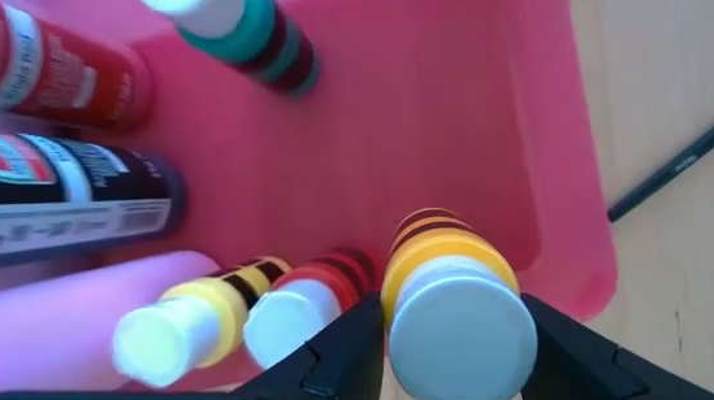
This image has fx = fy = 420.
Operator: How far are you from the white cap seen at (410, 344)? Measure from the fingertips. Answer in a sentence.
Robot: The white cap seen at (410, 344) is located 36 millimetres from the end effector's fingertips.
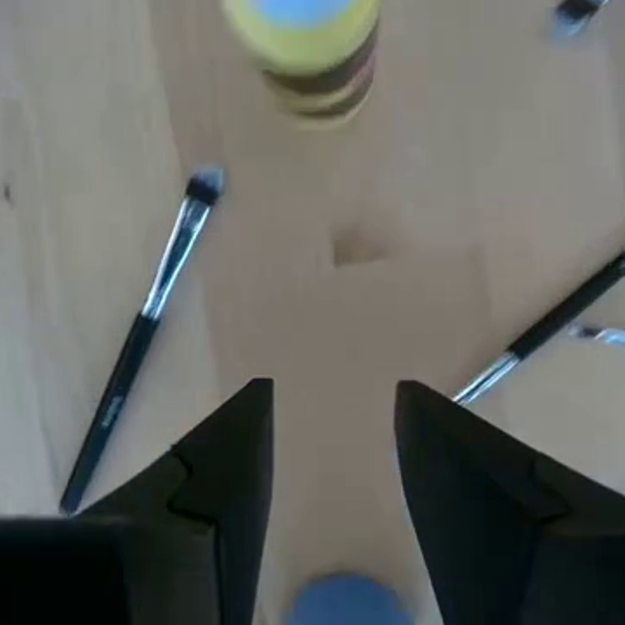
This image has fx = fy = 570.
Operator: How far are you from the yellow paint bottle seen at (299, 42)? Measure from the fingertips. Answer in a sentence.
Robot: The yellow paint bottle seen at (299, 42) is located 68 millimetres from the end effector's fingertips.
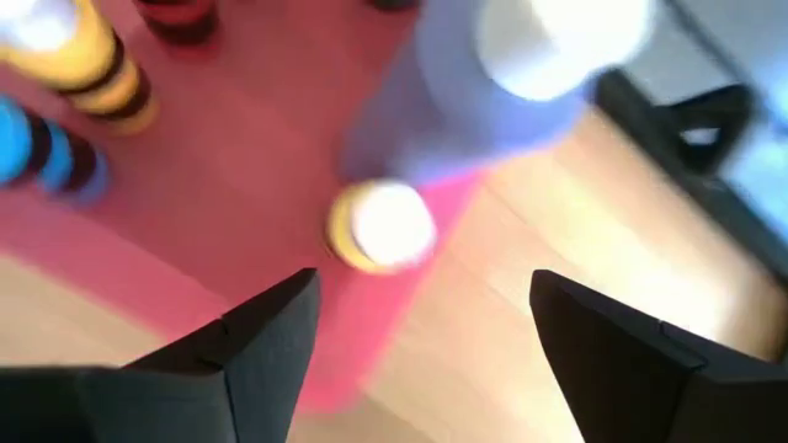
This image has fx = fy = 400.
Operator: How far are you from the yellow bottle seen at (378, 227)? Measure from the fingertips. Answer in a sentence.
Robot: The yellow bottle seen at (378, 227) is located 28 millimetres from the end effector's fingertips.
